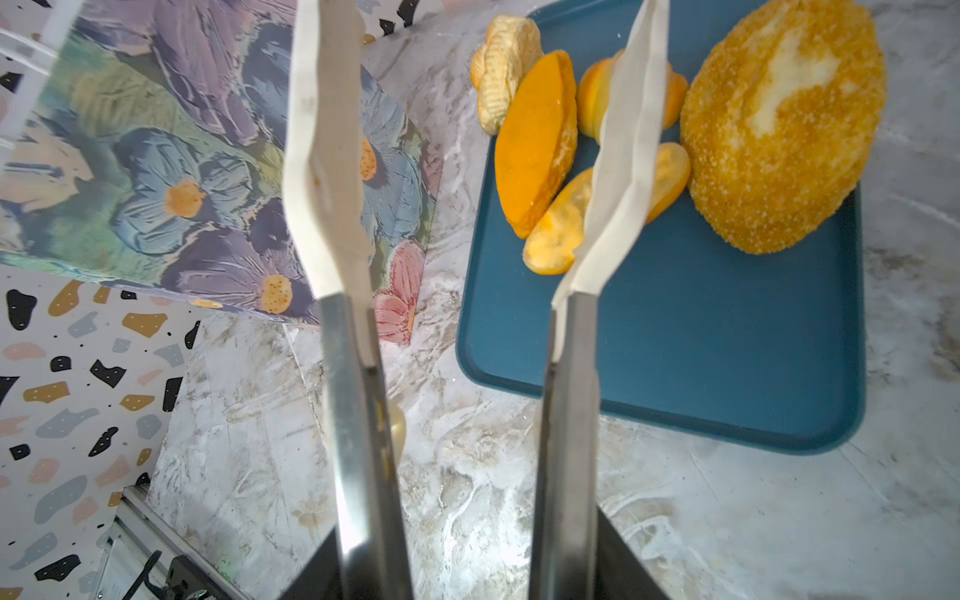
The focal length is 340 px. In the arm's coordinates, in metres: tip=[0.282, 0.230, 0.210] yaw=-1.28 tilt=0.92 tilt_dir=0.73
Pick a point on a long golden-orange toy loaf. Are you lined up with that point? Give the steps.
Long golden-orange toy loaf: at (788, 90)
Where the gripper would land if lowered vertically: (593, 446)
Offset right in the picture ≈ 0.142 m
Offset up in the picture ≈ 0.184 m
Picture right, in the arm's axes = (cos(yaw), sin(yaw)) = (cos(-1.28), sin(-1.28)) = (0.287, -0.958)
Picture up, in the arm's axes = (-sin(yaw), cos(yaw)) = (0.958, 0.287)
Move = offset right × picture right + offset up × picture up = 0.142 × (0.287, -0.958) + 0.184 × (0.958, 0.287) = (0.217, -0.083) m
Goal = tip + move = (0.282, 0.230) + (0.217, -0.083) = (0.499, 0.147) m
Length of the move = √(0.217² + (-0.083)²) = 0.232 m
Lined up (within 0.02 m)? 0.232 ≥ 0.02, so no
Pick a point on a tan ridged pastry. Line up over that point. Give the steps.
Tan ridged pastry: at (504, 59)
Where the gripper would land if lowered vertically: (593, 446)
Offset right in the picture ≈ -0.021 m
Offset up in the picture ≈ 0.283 m
Picture right, in the arm's axes = (cos(yaw), sin(yaw)) = (cos(-1.28), sin(-1.28)) = (0.287, -0.958)
Picture up, in the arm's axes = (-sin(yaw), cos(yaw)) = (0.958, 0.287)
Move = offset right × picture right + offset up × picture up = -0.021 × (0.287, -0.958) + 0.283 × (0.958, 0.287) = (0.265, 0.101) m
Goal = tip + move = (0.282, 0.230) + (0.265, 0.101) = (0.547, 0.331) m
Length of the move = √(0.265² + 0.101²) = 0.284 m
Already lined up (within 0.02 m)? 0.284 ≥ 0.02, so no
